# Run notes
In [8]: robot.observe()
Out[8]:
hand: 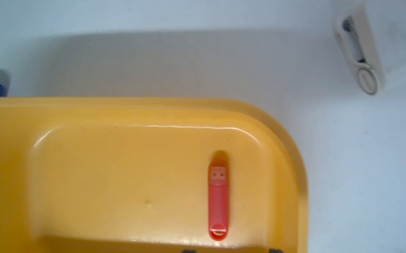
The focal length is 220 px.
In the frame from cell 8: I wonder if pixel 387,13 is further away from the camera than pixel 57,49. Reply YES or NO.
NO.
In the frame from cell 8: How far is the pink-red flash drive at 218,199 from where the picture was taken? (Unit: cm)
About 18.1 centimeters.
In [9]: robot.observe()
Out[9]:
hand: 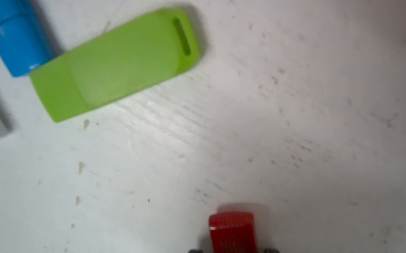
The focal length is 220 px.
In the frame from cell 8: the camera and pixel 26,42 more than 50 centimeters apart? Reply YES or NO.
NO.
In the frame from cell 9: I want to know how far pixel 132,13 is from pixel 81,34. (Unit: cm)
About 2.0 centimeters.
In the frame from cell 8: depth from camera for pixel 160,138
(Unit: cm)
About 19.7 centimeters.
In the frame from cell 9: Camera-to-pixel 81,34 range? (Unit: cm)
About 8.3 centimeters.
